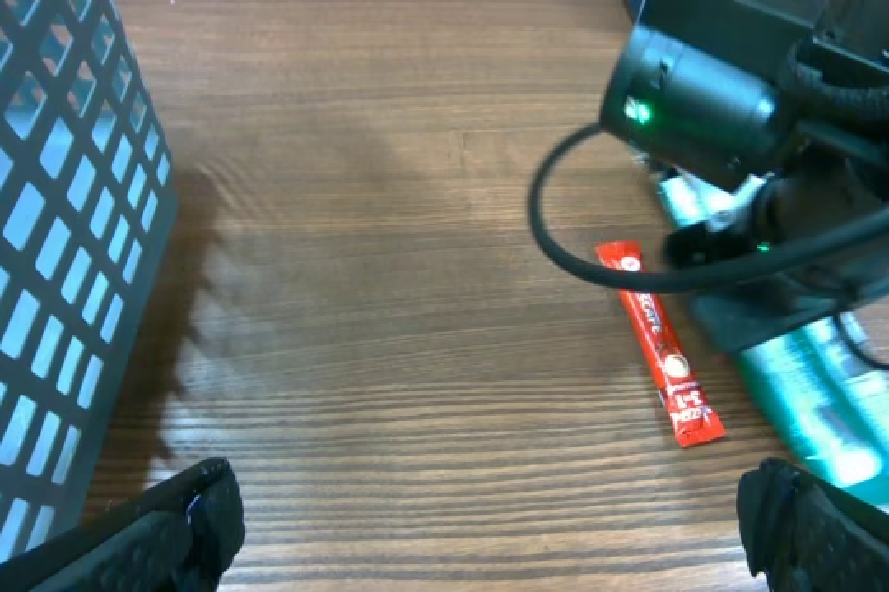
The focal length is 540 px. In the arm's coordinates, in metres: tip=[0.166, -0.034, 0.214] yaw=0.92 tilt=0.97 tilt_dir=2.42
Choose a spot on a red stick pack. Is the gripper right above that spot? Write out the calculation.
Red stick pack: at (697, 421)
Where the gripper would land: (446, 560)
Gap right in the image ≈ 0.156 m
Gap up in the image ≈ 0.084 m
Image right, in the arm's axes = (cos(yaw), sin(yaw)) = (cos(0.92), sin(0.92)) = (0.606, 0.796)
Image up, in the arm's axes = (-sin(yaw), cos(yaw)) = (-0.796, 0.606)
Move = gap right * image right + gap up * image up = 0.156 * (0.606, 0.796) + 0.084 * (-0.796, 0.606) = (0.028, 0.175) m
New position = tip + move = (0.166, -0.034) + (0.028, 0.175) = (0.194, 0.141) m
Length of the move = sqrt(0.028^2 + 0.175^2) = 0.177 m
Lined up (within 0.02 m)? 0.177 >= 0.02, so no
